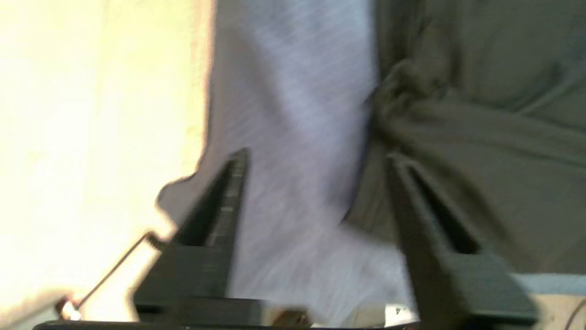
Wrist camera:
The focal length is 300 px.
[request] From the camera, how far is point (x=412, y=114)?
[reply] 18.8 centimeters
[request] From the camera, how far is point (x=20, y=167)?
[reply] 60.6 centimeters
[request] From the camera, how far is point (x=168, y=137)?
[reply] 69.0 centimeters
[request] From the camera, how far is point (x=275, y=203)?
[reply] 20.1 centimeters
[request] From the camera, how far is point (x=31, y=169)?
[reply] 61.1 centimeters
[request] From the camera, how far is point (x=147, y=192)?
[reply] 67.2 centimeters
[request] Tell me how far into the scene point (x=111, y=139) sits, measured from the camera.
[reply] 65.5 centimeters
[request] Quick check: how far is point (x=412, y=114) from point (x=20, y=167)?
[reply] 75.7 centimeters
